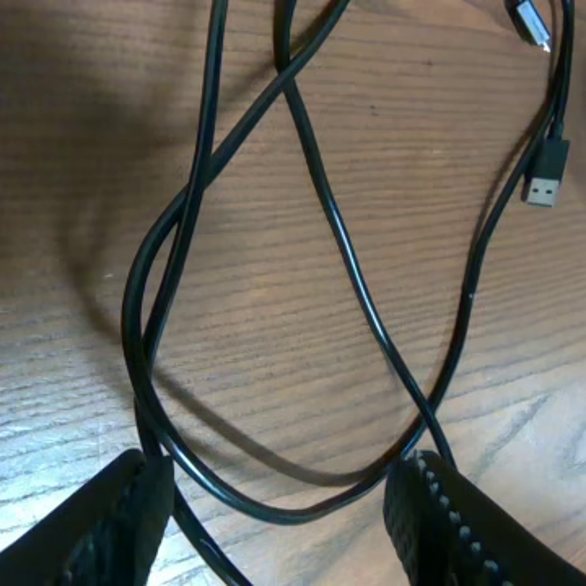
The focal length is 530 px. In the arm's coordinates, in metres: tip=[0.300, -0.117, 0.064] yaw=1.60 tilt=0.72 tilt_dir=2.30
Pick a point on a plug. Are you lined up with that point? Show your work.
Plug: at (546, 171)
Spot straight below the gripper: (142, 403)
Gap right in the image ≈ 0.197 m
Gap up in the image ≈ 0.090 m
Image right, in the arm's axes = (cos(yaw), sin(yaw)) = (cos(1.60), sin(1.60)) = (-0.029, 1.000)
Image up, in the arm's axes = (-sin(yaw), cos(yaw)) = (-1.000, -0.029)
Move = gap right * image right + gap up * image up = 0.197 * (-0.029, 1.000) + 0.090 * (-1.000, -0.029) = (-0.096, 0.194) m
Target = tip + move = (0.300, -0.117) + (-0.096, 0.194) = (0.204, 0.077) m
Length of the move = sqrt((-0.096)^2 + 0.194^2) = 0.216 m
Lined up (within 0.02 m)? 0.216 >= 0.02, so no
